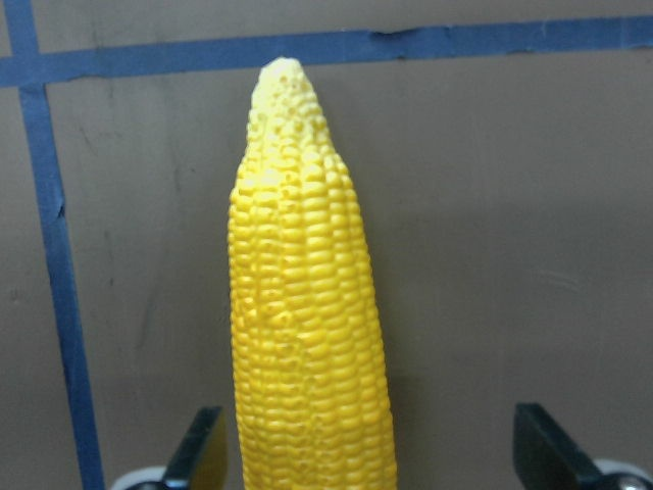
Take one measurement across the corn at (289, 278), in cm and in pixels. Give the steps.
Actual size: about 4.3 cm
Edges: (230, 284), (371, 270)
Apparent size = sqrt((371 - 230)^2 + (284 - 270)^2) = 142 px
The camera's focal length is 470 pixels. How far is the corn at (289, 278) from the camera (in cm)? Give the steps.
Distance from the camera = focal length * actual size / apparent size = 470 * 4.3 / 142 = 14.2 cm
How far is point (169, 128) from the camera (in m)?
0.167
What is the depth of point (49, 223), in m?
0.176
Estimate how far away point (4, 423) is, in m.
0.192
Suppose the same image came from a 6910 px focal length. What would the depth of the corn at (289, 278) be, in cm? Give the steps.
Distance from the camera = focal length * actual size / apparent size = 6910 * 4.3 / 142 = 209.2 cm
